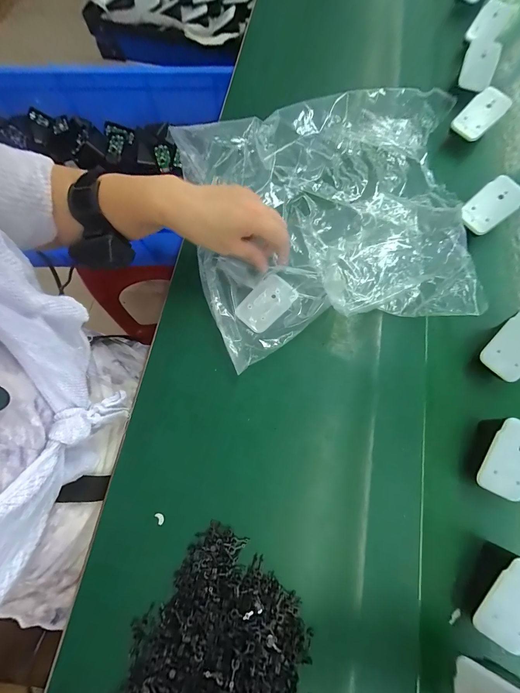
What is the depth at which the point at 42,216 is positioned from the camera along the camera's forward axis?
0.900ft

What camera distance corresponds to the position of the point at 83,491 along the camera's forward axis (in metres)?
0.273

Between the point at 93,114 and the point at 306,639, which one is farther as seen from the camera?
the point at 93,114

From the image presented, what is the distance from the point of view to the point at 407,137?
0.337 metres

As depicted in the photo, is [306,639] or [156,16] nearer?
[306,639]

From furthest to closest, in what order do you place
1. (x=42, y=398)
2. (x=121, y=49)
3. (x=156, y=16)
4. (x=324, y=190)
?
(x=121, y=49) → (x=156, y=16) → (x=324, y=190) → (x=42, y=398)

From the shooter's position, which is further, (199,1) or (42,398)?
(199,1)

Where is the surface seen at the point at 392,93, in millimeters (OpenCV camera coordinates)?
(145, -277, 311)

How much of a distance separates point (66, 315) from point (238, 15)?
810 millimetres

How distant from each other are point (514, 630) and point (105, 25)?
3.922ft

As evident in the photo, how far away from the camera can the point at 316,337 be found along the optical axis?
32.1cm

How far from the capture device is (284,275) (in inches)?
13.06

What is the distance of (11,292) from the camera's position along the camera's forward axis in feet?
0.620

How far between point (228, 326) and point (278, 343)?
60 mm

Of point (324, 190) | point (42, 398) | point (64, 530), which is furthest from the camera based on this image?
point (324, 190)

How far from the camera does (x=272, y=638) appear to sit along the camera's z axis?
238 millimetres

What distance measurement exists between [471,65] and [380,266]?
1.048 ft

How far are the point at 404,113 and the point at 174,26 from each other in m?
0.627

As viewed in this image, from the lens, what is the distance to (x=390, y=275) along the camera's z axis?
0.329m

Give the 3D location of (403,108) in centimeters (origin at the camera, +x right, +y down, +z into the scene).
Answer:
(16.3, -27.0, 32.3)

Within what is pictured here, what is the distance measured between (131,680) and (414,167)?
1.901 ft

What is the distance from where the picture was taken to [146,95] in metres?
0.583

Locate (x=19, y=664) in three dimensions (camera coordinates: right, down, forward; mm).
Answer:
(-377, 498, 445)
